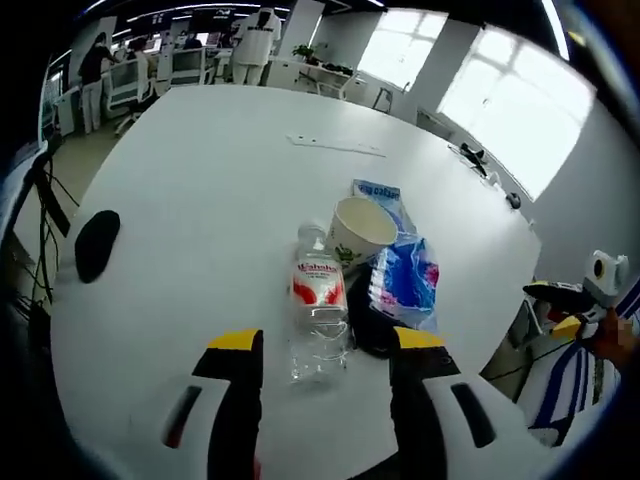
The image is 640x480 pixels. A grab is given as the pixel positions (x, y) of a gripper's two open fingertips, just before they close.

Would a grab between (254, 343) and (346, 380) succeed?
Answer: No

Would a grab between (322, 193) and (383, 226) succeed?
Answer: No

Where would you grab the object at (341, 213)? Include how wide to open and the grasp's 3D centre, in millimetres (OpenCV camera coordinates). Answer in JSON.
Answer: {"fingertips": [[321, 218], [388, 253]], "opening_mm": 89, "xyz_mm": [33, -3, 243]}

